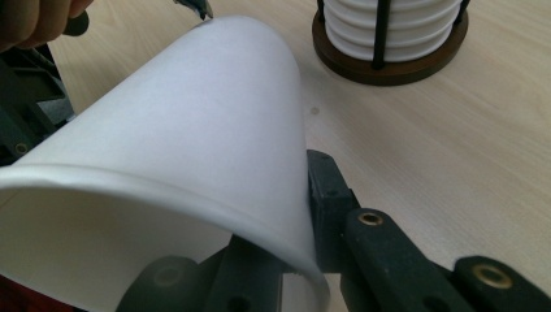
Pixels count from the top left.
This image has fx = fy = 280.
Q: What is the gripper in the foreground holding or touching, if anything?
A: A white paper cup
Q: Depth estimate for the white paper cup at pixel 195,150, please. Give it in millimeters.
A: It's about 60 mm away.
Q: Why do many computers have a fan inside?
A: A fan moves air through the computer to keep its parts from overheating.
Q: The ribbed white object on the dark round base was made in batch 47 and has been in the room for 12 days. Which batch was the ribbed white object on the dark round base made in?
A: Batch 47
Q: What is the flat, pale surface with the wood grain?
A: A table top
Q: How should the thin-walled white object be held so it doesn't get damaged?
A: Grip it gently, since squeezing too hard could crush or dent its thin wall.
